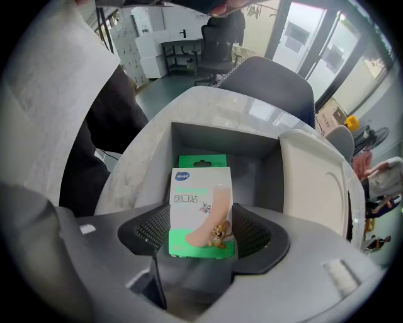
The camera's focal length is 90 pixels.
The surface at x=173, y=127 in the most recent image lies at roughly 11.0 cm from the camera.
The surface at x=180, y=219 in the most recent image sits 9.0 cm from the camera.
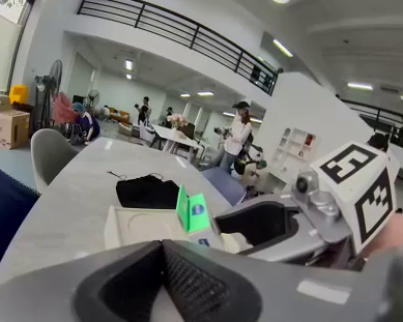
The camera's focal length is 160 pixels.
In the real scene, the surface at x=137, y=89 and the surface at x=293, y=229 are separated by 563.5 cm, point to point.
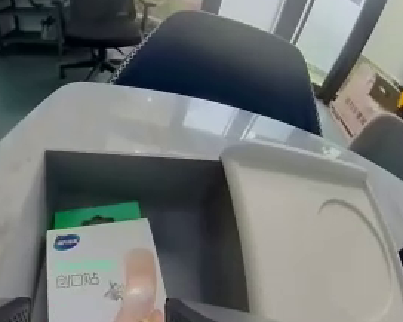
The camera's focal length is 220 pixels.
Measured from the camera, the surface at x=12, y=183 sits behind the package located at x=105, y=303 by 4.3 cm.
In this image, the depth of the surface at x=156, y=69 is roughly 39.0 cm.
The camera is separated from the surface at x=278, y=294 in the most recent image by 10.8 cm.
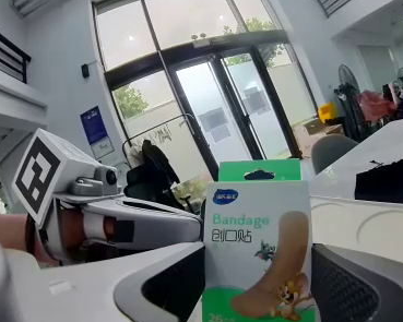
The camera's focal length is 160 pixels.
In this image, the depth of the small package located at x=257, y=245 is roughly 8.2 cm.
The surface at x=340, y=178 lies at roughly 36.0 cm from the camera.
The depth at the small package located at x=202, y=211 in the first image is 9.7 cm.
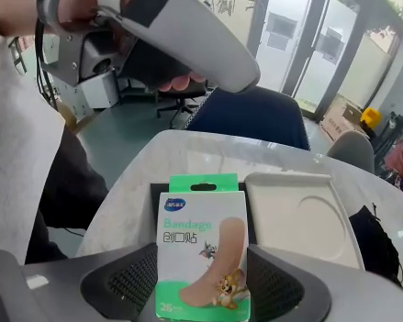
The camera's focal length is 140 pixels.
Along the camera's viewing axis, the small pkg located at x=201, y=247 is 8.7 cm out.
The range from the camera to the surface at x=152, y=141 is 30.2 cm.
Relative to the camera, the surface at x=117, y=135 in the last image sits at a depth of 151.8 cm.
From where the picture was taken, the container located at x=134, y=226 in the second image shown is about 24.3 cm away.
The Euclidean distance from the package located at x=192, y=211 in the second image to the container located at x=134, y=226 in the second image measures 15.9 cm.
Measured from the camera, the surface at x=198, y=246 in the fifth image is 8.7 cm away.
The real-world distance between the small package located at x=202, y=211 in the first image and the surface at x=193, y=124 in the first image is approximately 9.7 cm.
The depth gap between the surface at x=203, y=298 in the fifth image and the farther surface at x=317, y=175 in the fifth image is 8.9 cm.
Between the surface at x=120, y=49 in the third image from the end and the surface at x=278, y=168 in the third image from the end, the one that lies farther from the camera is the surface at x=120, y=49 in the third image from the end.
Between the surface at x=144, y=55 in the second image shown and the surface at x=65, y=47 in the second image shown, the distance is 195.9 cm.
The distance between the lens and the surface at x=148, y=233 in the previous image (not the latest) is 13.8 cm.
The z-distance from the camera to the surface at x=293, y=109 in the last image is 39.0 cm.
